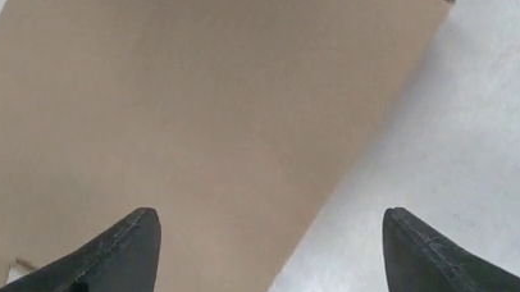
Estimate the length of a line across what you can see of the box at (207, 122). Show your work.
Real size ≈ 14.1 cm
Endpoints: (3, 9), (332, 192)
Size in the image = sqrt((332 - 3)^2 + (192 - 9)^2) = 376 px
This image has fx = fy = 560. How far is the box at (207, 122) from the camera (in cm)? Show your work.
Distance = focal length * real size / size in the image = 560 * 14.1 / 376 = 21.0 cm
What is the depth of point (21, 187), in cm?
21.8
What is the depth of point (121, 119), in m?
0.211
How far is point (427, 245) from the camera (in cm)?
11.4
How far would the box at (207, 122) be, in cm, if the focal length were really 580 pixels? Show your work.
Distance = focal length * real size / size in the image = 580 * 14.1 / 376 = 21.8 cm
